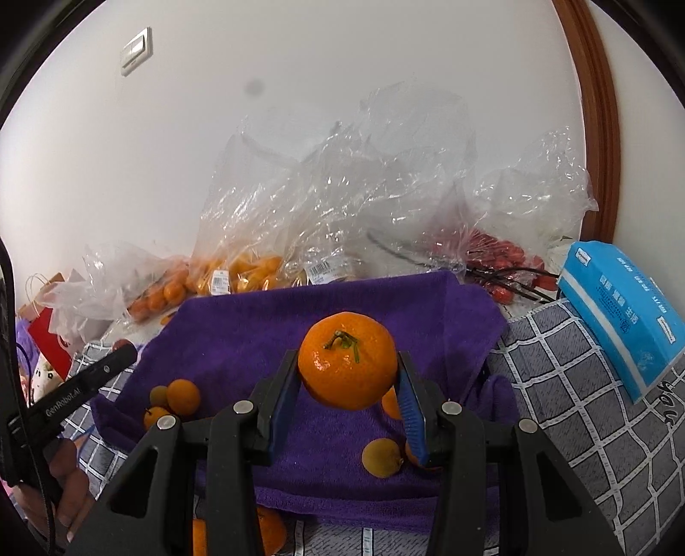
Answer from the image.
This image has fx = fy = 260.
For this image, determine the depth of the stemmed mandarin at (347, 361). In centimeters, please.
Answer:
9.8
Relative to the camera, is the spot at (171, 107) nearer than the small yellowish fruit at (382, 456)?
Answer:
no
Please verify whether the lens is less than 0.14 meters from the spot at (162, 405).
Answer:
no
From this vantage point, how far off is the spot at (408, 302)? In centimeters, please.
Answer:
25.2
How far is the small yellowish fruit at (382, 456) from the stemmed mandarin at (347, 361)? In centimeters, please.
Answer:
8.0
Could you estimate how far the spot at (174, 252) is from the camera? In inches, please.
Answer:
17.5
